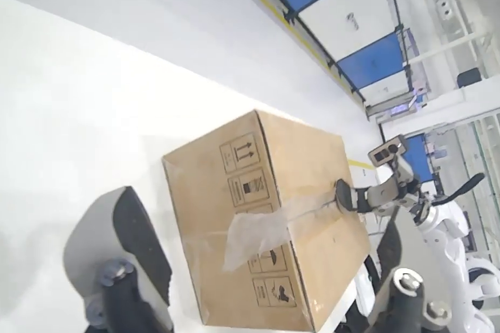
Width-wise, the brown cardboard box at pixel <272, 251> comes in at 9 in.
